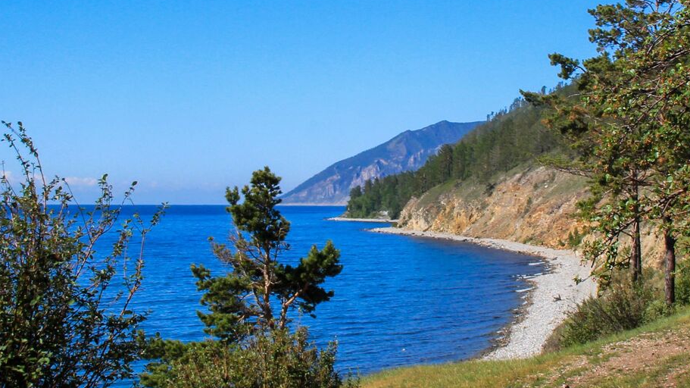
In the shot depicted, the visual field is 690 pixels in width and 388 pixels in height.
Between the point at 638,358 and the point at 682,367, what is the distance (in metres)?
2.35

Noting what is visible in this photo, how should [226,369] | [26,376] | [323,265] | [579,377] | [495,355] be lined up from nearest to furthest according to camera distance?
[26,376] → [226,369] → [579,377] → [323,265] → [495,355]

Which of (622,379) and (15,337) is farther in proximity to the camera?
(622,379)

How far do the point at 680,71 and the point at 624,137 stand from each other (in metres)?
0.63

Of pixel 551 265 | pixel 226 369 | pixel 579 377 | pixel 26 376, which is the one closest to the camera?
pixel 26 376

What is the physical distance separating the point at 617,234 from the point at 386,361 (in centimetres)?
3271

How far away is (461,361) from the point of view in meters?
31.5

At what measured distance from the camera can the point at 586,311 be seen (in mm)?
26119

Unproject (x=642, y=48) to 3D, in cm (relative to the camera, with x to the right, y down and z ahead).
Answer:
(221, -108, 613)

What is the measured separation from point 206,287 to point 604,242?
2488cm

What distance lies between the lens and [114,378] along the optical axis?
28.3ft

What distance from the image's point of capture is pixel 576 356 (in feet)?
64.3

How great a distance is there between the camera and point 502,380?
1879cm

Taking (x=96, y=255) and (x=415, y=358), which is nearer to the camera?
(x=96, y=255)

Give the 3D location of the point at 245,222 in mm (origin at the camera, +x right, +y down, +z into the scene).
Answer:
(-3156, 881, 28541)

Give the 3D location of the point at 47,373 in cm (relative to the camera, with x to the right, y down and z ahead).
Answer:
(-265, 160, 828)

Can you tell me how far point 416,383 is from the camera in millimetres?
22664

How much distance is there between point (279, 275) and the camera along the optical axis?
29.0 meters

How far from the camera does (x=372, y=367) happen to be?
116 feet

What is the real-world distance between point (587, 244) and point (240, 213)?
2350cm

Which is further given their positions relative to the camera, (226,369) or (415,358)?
(415,358)

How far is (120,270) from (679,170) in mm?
5819

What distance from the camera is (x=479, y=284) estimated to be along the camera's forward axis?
67.3m
